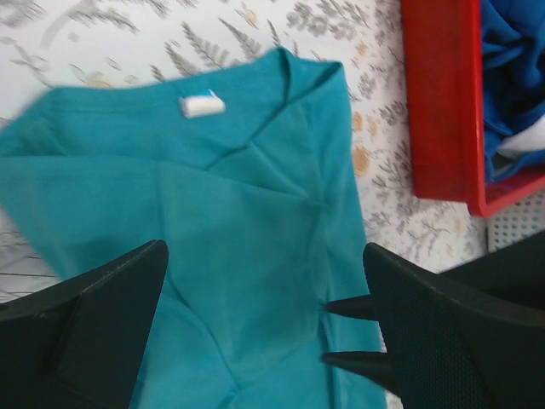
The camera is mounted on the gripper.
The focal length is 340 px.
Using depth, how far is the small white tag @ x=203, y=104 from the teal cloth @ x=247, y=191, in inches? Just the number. 2.6
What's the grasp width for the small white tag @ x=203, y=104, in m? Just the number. 0.013
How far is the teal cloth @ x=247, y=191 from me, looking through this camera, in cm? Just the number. 23.6
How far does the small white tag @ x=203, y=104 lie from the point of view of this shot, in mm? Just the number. 213
